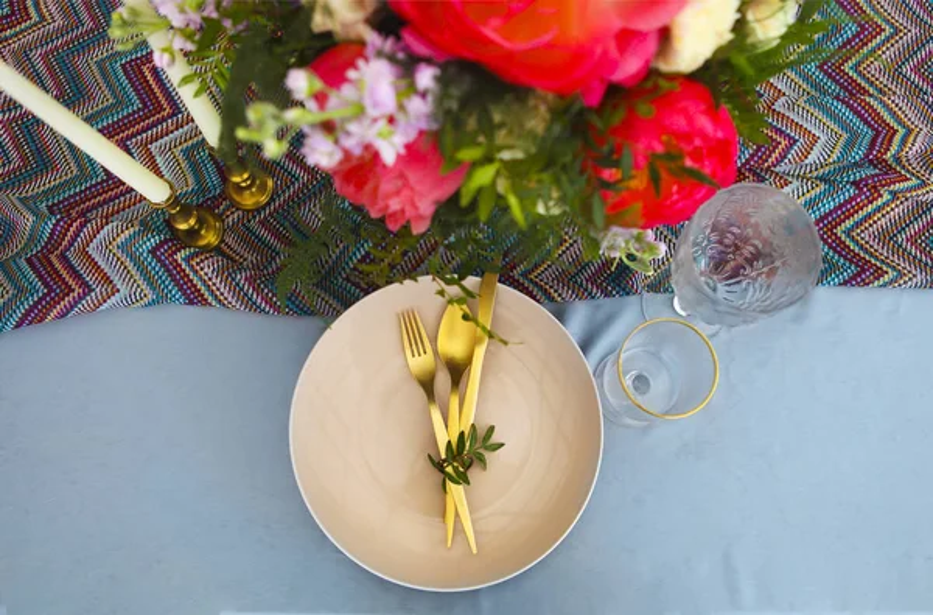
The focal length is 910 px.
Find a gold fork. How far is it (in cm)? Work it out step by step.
Pixel: (426, 382)
Edges: (408, 310), (473, 550)
Apparent size = √((473 - 408)² + (550 - 310)²) = 249 px
Physical size ≈ 20.2 cm
Distance = focal length × physical size / apparent size = 910 × 20.2 / 249 = 73.8 cm
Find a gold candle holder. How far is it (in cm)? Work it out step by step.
Pixel: (193, 223)
Edges: (153, 203), (220, 242)
Apparent size = √((220 - 153)² + (242 - 203)²) = 78 px
Physical size ≈ 6.7 cm
Distance = focal length × physical size / apparent size = 910 × 6.7 / 78 = 78.2 cm
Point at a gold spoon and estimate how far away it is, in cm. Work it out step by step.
Pixel: (456, 365)
Edges: (450, 545), (456, 305)
Apparent size = √((456 - 450)² + (545 - 305)²) = 240 px
Physical size ≈ 19.5 cm
Distance = focal length × physical size / apparent size = 910 × 19.5 / 240 = 73.9 cm
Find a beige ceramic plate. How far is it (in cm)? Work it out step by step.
Pixel: (397, 438)
Edges: (291, 435), (599, 453)
Apparent size = √((599 - 291)² + (453 - 435)²) = 309 px
Physical size ≈ 24.8 cm
Distance = focal length × physical size / apparent size = 910 × 24.8 / 309 = 73.0 cm
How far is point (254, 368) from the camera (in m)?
0.78
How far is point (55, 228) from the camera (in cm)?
78.9
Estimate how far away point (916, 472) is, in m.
0.77
